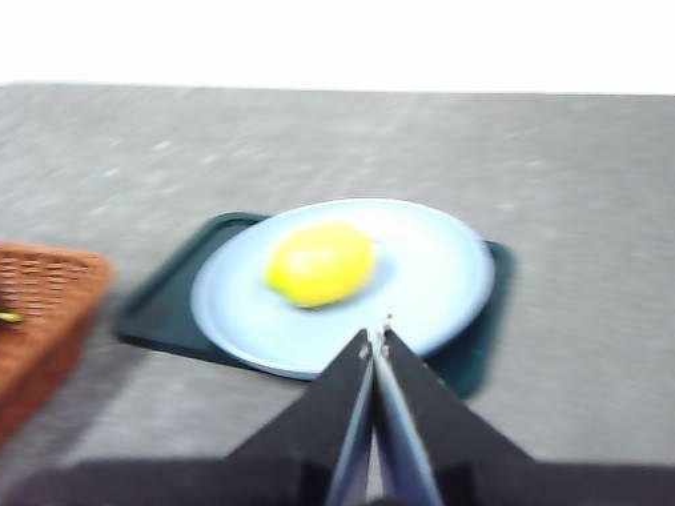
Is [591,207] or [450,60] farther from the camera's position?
[450,60]

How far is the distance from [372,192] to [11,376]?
33.3 centimetres

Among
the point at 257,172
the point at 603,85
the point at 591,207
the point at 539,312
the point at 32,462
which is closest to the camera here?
the point at 32,462

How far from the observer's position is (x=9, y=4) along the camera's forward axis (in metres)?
0.877

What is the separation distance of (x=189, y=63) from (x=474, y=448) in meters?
0.843

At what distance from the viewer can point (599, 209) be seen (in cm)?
49.0

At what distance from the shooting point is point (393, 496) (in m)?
0.108

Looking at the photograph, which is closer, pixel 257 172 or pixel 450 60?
pixel 257 172

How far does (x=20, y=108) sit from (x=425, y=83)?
1.845 ft

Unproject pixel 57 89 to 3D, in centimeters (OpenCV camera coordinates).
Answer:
(-41.3, -24.3, 91.4)

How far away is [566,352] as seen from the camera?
0.366m

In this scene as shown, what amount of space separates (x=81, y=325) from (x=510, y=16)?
0.557 m

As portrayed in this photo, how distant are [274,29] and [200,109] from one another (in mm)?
141

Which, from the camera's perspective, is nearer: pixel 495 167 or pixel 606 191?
pixel 606 191

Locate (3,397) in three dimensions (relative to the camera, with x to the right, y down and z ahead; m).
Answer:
(-0.175, 0.076, 0.332)

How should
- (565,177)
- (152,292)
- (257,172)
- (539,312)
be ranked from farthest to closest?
(257,172)
(565,177)
(152,292)
(539,312)

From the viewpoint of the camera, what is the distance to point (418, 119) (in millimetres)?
686

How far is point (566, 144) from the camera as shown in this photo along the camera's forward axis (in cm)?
59.4

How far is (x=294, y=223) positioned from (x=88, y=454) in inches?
8.35

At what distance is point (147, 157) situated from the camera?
676mm

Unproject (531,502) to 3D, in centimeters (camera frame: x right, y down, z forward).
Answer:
(1.7, 2.2, 5.4)

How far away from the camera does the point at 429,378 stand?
0.344ft

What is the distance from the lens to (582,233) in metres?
0.465
